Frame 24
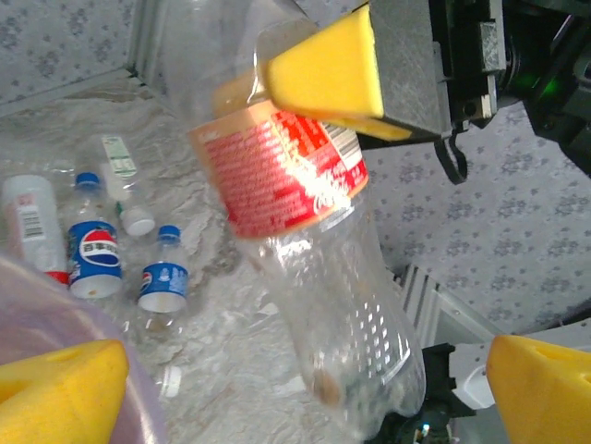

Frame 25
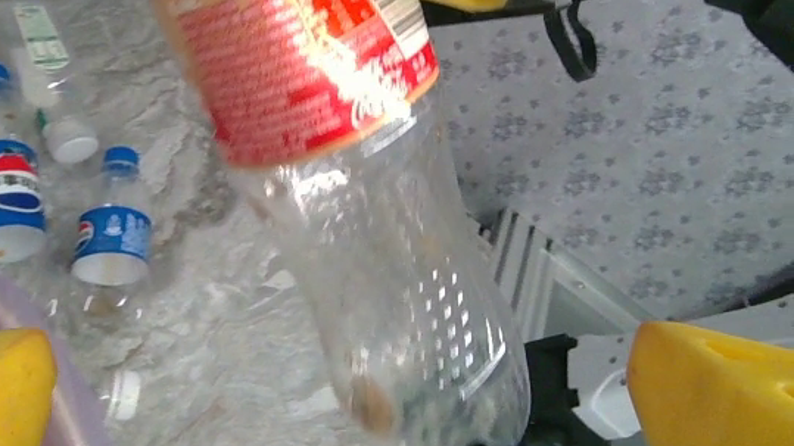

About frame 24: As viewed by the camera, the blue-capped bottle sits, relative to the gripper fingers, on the left.
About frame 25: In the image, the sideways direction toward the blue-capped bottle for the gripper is left.
